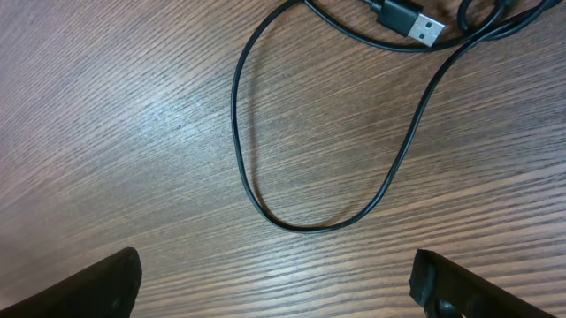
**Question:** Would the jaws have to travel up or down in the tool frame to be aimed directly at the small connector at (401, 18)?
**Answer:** up

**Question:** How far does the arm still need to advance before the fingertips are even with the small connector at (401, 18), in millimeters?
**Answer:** 77 millimeters

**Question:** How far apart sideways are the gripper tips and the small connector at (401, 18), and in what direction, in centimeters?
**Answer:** right: 5.6 centimeters

